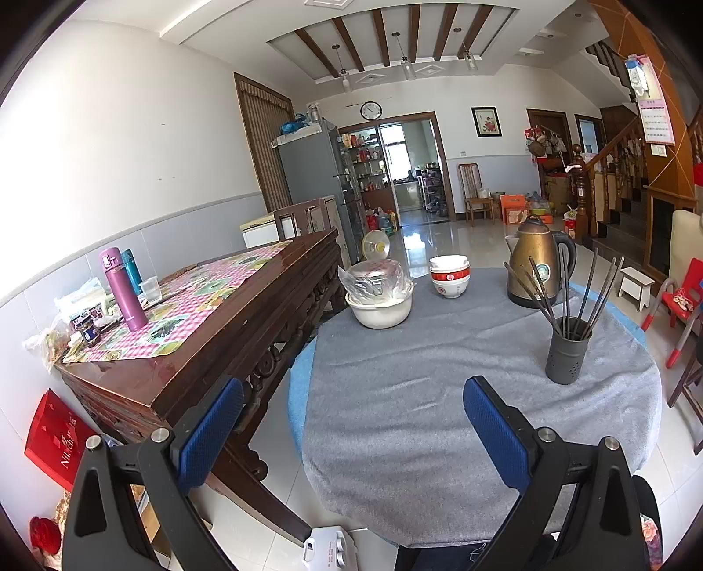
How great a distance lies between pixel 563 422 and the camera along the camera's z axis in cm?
29.2

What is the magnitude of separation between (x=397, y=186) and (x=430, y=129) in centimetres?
126.0

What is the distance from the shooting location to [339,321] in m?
0.77

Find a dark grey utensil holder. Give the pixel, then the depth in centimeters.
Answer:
(567,354), 33.3 centimeters

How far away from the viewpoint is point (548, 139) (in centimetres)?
326.5

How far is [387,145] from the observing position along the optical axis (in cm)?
418.6

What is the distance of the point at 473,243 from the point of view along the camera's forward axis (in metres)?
3.05

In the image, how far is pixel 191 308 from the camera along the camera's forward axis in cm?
55.9

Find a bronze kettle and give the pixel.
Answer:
[526, 250]

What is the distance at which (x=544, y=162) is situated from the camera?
3.43 metres

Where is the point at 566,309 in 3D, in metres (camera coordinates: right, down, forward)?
(0.389, 0.014, 0.374)

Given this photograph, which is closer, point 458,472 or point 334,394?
point 458,472

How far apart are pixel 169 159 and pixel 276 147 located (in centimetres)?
171.8

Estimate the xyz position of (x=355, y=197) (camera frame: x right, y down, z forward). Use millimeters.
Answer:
(64, -1437, 3535)

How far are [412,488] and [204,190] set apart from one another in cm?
204.8

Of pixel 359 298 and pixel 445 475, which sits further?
pixel 359 298

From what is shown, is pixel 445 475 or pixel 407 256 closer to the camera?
pixel 445 475

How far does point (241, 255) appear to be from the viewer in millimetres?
1076

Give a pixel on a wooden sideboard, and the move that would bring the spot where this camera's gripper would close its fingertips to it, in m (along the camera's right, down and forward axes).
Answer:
(211, 316), offset (-0.272, -0.006, 0.347)

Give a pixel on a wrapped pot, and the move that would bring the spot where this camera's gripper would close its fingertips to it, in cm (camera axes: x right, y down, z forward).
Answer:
(380, 292), offset (7.1, -5.7, 50.8)

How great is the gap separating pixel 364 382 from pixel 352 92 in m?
4.85
